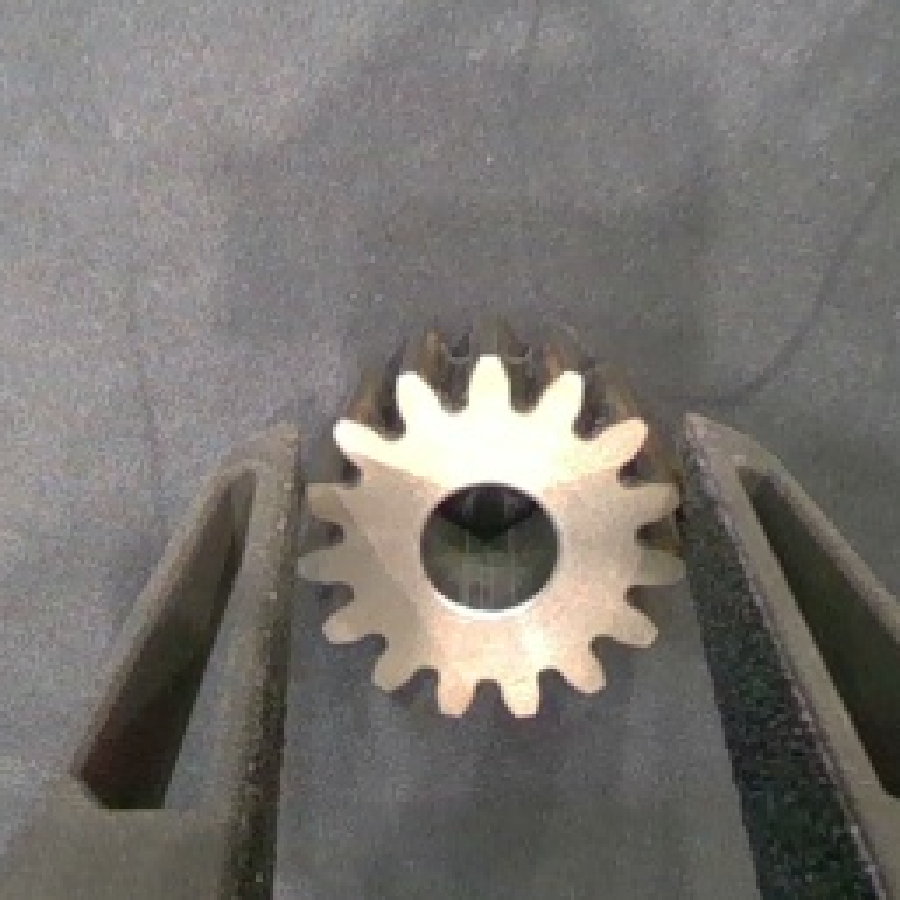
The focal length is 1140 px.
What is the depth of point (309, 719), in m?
0.16
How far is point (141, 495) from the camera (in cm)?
15.2
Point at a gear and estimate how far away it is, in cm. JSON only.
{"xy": [453, 583], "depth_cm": 12.8}
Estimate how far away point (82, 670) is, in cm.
16.0
